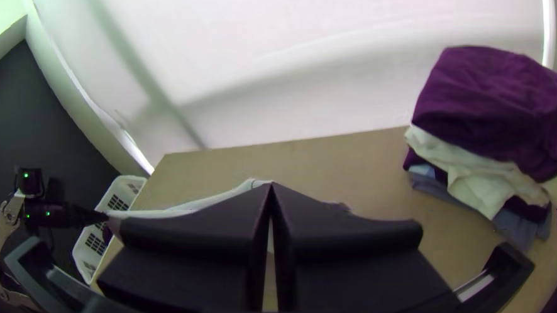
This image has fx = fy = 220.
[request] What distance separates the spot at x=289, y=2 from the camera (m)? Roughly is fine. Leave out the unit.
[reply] 0.36
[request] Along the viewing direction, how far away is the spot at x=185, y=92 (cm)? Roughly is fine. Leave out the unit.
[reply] 63
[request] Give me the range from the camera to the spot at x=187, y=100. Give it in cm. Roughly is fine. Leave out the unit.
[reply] 66
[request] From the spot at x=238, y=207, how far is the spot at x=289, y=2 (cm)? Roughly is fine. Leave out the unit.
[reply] 45
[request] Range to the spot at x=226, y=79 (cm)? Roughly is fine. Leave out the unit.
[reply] 56
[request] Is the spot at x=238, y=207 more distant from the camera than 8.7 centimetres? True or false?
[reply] false
